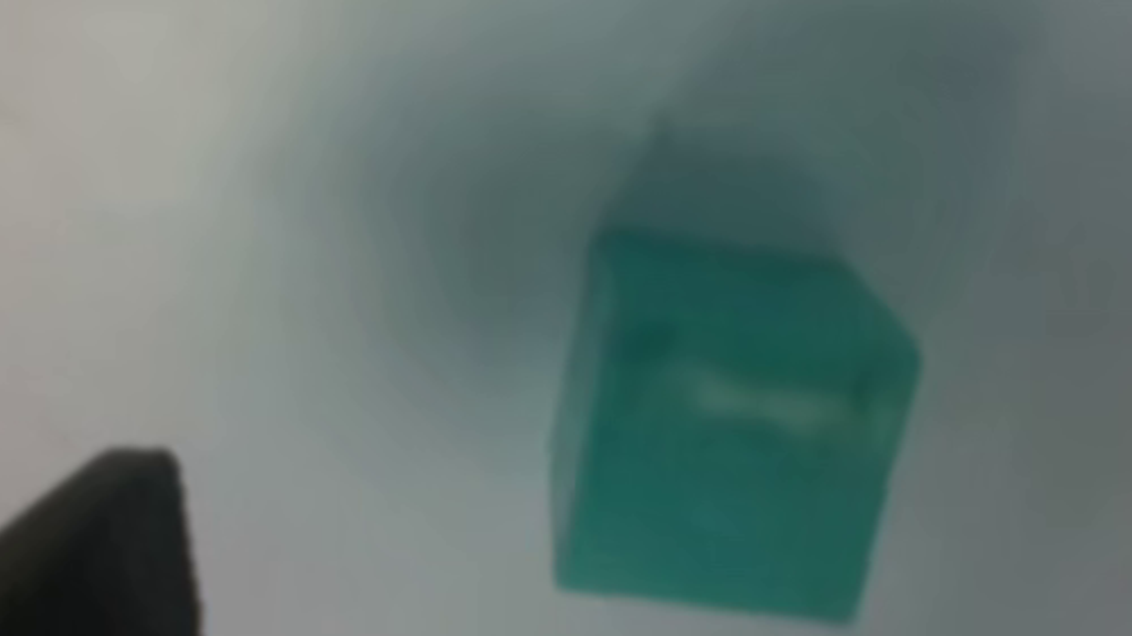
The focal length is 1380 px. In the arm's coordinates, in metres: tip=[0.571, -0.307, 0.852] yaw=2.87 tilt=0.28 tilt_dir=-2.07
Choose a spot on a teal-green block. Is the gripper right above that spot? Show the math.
Teal-green block: pixel (730, 417)
Spot straight below the gripper: (584, 321)
Error right in the picture ~ 0.015 m
Error up in the picture ~ -0.007 m
Picture right, in the arm's axes = (cos(yaw), sin(yaw)) = (cos(2.87), sin(2.87)) = (-0.963, 0.268)
Picture up, in the arm's axes = (-sin(yaw), cos(yaw)) = (-0.268, -0.963)
Move = error right * picture right + error up * picture up = 0.015 * (-0.963, 0.268) + (-0.007) * (-0.268, -0.963) = (-0.013, 0.011) m
New position = tip + move = (0.571, -0.307) + (-0.013, 0.011) = (0.558, -0.296) m
Length of the move = sqrt((-0.013)**2 + 0.011**2) = 0.017 m
Lined up (within 0.02 m)? 0.017 < 0.02, so yes
